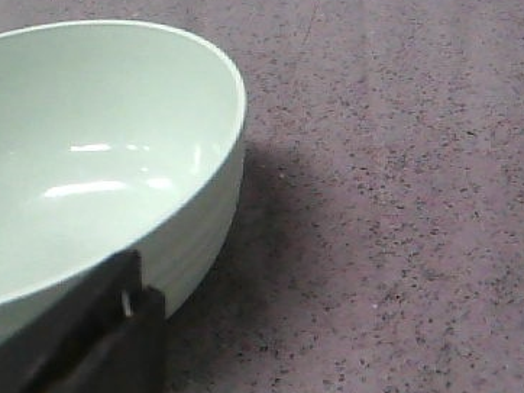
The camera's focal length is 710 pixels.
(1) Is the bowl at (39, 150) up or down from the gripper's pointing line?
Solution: Down.
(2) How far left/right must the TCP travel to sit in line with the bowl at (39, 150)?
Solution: Left: 16.4 centimetres.
